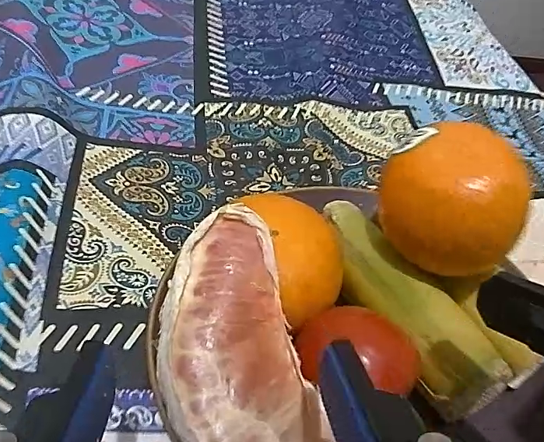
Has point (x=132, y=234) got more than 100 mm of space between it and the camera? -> yes
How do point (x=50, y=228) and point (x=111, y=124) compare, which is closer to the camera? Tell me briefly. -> Between point (x=50, y=228) and point (x=111, y=124), the one more in the foreground is point (x=50, y=228).
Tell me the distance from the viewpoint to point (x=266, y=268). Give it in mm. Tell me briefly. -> Point (x=266, y=268) appears at a camera distance of 161 mm.
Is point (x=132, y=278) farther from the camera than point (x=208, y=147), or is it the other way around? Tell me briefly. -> For point (x=132, y=278) versus point (x=208, y=147), the deeper object is point (x=208, y=147).
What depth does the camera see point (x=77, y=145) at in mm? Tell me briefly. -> Along the camera's viewing axis, point (x=77, y=145) is 261 mm out.
